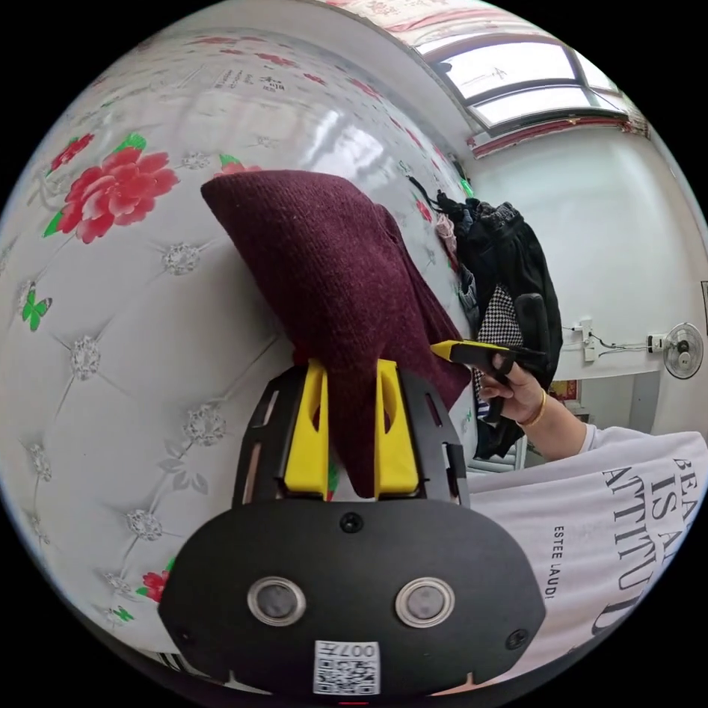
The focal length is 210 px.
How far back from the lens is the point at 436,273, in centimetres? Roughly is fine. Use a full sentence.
Along the camera's viewing axis, the point at 436,273 is 41 centimetres out.
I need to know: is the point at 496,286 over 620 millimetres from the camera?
No.
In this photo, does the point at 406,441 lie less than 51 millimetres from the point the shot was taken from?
No.
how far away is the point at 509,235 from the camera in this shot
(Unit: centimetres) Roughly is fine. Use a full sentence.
The estimated depth of the point at 509,235 from the camera is 39 centimetres.
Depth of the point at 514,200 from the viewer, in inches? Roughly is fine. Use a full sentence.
In camera coordinates, the point at 514,200 has a depth of 42 inches.
